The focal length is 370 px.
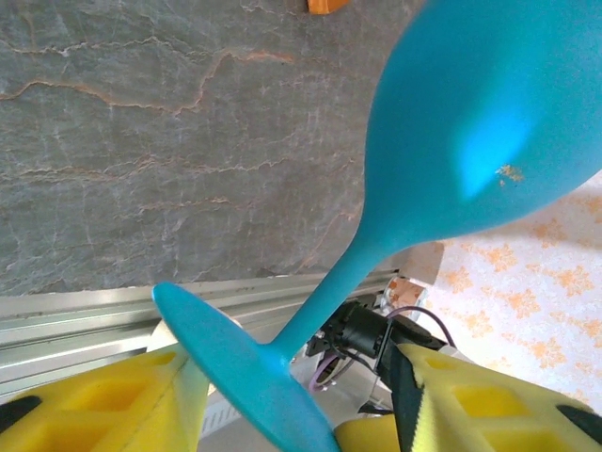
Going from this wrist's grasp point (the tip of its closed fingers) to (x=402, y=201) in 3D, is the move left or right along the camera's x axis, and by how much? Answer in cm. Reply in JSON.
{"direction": "right", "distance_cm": 2.8}

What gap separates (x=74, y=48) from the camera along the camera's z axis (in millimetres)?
176

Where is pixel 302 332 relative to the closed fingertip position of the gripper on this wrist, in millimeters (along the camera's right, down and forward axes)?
(0, -5, 10)

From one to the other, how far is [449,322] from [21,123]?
797 millimetres

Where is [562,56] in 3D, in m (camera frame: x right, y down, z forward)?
(0.064, -0.041, 0.089)

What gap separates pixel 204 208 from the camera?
0.27 m

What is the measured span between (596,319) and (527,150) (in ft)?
2.47

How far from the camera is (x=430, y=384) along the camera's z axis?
0.225 ft

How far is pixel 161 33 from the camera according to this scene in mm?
207

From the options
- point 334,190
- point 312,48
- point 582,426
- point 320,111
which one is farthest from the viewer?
point 334,190

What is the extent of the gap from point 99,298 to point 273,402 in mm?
186

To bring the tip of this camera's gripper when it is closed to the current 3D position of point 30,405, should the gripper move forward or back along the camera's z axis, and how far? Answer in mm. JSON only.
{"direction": "back", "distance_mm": 28}

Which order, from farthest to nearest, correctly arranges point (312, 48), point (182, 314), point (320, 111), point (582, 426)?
point (320, 111), point (312, 48), point (182, 314), point (582, 426)

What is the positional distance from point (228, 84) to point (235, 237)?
0.12 m

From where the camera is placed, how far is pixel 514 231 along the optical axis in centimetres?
72.3

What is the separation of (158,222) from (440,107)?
0.20 m

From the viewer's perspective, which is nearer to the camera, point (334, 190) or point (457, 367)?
point (457, 367)

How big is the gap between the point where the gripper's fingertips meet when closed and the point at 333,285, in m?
0.03

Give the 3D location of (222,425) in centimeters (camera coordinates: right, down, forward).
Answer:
(-7.7, 20.7, 38.4)

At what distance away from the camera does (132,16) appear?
19.2cm

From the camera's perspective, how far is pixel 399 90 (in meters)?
0.10

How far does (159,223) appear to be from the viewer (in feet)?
0.81

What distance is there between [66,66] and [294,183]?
21.4 centimetres

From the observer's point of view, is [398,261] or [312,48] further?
[398,261]

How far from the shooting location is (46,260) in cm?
19.4

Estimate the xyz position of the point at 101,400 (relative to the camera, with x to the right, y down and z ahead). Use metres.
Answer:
(-0.038, 0.034, 0.072)

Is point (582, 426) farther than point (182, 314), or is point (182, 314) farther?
point (182, 314)
